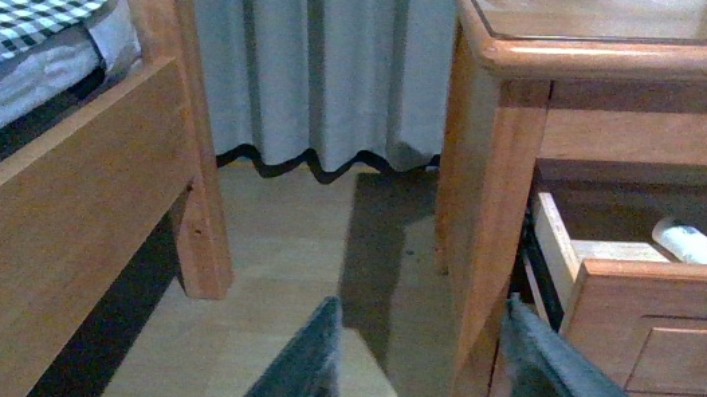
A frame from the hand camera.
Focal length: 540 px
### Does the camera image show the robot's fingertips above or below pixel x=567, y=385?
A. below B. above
B

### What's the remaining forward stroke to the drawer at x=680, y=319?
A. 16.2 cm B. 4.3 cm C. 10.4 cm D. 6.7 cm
A

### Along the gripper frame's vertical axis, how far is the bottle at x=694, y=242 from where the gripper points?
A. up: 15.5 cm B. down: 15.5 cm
B

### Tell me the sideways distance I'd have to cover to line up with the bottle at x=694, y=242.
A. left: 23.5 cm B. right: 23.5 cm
B

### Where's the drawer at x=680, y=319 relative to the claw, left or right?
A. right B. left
A

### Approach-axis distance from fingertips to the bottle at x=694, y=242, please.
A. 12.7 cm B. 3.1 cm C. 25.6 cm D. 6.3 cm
C

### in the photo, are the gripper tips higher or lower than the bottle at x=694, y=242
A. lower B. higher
A

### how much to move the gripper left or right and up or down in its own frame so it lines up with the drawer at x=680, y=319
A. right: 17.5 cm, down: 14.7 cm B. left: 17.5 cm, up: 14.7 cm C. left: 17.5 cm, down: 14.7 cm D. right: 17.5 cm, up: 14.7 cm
A

